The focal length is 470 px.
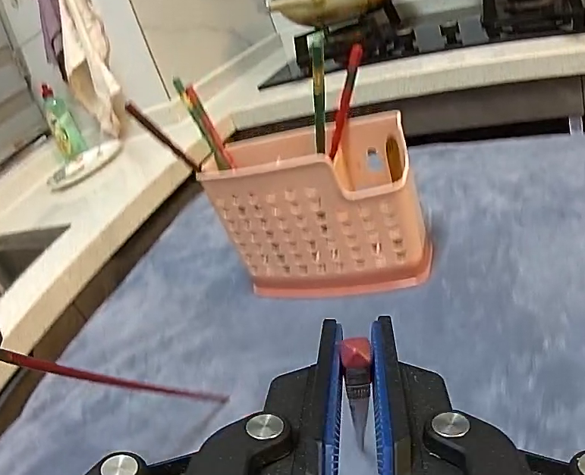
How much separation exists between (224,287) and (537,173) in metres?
0.39

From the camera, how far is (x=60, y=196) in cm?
91.6

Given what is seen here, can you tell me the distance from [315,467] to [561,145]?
0.58 m

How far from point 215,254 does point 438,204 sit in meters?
0.28

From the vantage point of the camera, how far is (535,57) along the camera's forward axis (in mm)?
648

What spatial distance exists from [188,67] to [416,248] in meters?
0.83

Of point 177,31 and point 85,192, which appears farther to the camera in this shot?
point 177,31

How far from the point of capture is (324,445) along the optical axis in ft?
0.25

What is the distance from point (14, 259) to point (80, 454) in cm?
60.2

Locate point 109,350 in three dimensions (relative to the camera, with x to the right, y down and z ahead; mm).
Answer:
(-212, 129, 502)

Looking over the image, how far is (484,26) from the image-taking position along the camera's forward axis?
2.781 ft

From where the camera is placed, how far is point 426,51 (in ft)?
2.69

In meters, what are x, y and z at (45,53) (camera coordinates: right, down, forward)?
(-0.664, -0.465, 1.043)

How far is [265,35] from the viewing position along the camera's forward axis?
135.2cm

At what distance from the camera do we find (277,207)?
412 millimetres

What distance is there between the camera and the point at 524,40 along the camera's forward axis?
0.72 metres

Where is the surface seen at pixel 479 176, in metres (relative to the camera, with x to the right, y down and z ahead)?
(0.223, -0.073, 0.527)

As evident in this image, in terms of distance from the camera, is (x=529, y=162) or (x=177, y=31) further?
(x=177, y=31)

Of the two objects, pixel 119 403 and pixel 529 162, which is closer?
pixel 119 403

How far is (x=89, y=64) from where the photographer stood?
95.2cm

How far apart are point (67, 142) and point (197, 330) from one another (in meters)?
0.88

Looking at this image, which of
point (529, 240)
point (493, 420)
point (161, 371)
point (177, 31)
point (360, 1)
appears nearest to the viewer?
point (493, 420)

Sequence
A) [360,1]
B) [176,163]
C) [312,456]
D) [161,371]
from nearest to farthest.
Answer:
[312,456] → [161,371] → [176,163] → [360,1]
